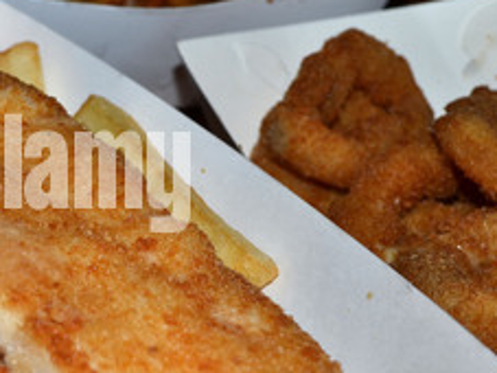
Find the distance between the french fry at (195,209) and the camera.
The camera is 34.6 cm from the french fry at (195,209).
I need the actual distance from the spot at pixel (101,244) to the french fry at (195,209), not the on-screen one.
About 3.6 cm, straight-line.
Does the spot at pixel (36,183) sit beyond the 54 cm mark from the camera? Reply YES or NO.
NO
Between the fried calamari ring at (336,95) and the spot at pixel (101,244), which is nearer the lens?
Pretty sure it's the spot at pixel (101,244).
Estimate the camera's range to the spot at pixel (452,82).
Roughly 43.9 cm from the viewpoint.
Camera-to-spot at pixel (211,152) range?
That's 36.4 cm.
The fried calamari ring at (336,95) to the spot at pixel (211,152), how far?
About 5.9 cm.
